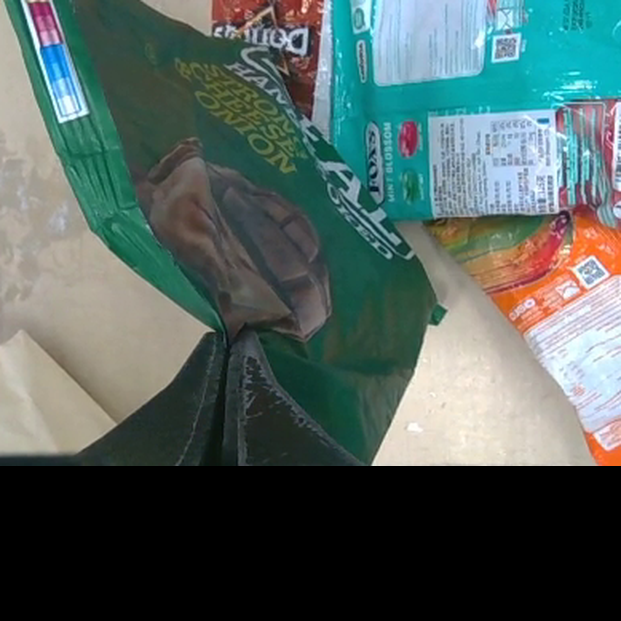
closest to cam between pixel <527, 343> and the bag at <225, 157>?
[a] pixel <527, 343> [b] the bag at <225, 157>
b
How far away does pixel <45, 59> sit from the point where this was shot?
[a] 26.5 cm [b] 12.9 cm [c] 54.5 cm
b
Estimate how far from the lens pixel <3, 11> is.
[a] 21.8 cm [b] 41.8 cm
b
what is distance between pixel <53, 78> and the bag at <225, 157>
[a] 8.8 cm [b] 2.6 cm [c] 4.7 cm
a
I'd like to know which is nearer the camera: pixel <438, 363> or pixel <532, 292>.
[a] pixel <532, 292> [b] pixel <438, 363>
a
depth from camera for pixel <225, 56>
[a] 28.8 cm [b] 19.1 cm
a
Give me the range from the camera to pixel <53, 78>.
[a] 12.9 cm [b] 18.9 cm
a
